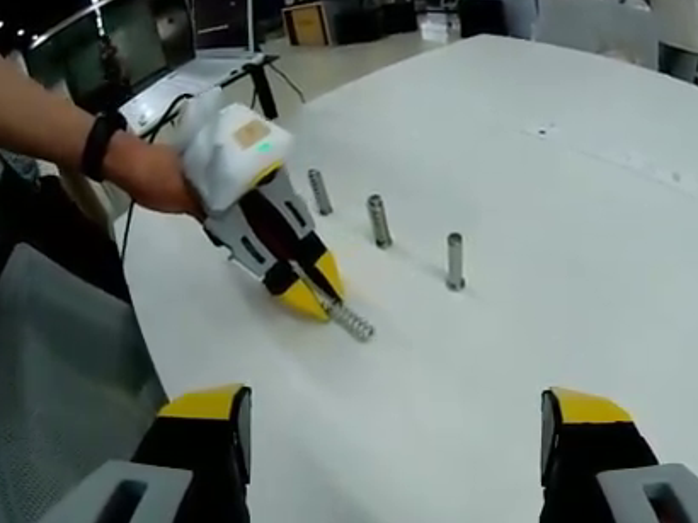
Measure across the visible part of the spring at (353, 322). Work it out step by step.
Physical span ≈ 4.9 cm
Opposite edges: (327, 301), (371, 337)
Apparent span = √((371 − 327)² + (337 − 301)²) = 57 px
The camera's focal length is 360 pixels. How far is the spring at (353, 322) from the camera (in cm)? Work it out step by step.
Distance from the camera = focal length × physical span / apparent span = 360 × 4.9 / 57 = 30.9 cm
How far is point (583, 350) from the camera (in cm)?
24.3
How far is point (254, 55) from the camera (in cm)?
54.0
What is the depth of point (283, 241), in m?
0.297
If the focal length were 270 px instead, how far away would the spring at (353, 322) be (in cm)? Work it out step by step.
Distance from the camera = focal length × physical span / apparent span = 270 × 4.9 / 57 = 23.2 cm
